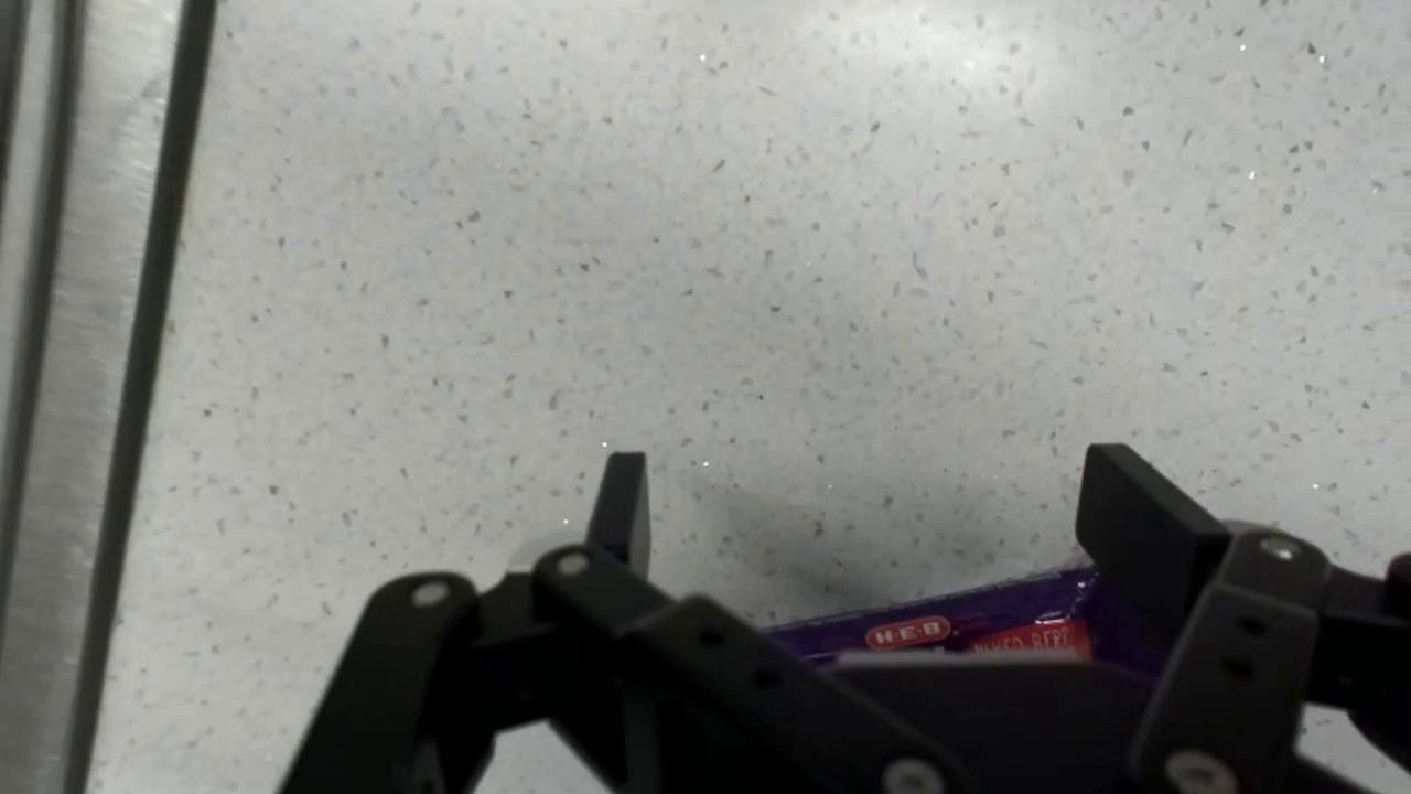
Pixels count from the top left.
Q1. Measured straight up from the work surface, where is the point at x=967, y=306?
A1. 0.0 cm

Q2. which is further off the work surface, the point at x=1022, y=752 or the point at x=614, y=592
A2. the point at x=1022, y=752

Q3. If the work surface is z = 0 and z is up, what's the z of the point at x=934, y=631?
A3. 1.5 cm

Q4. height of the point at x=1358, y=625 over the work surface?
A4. 11.3 cm

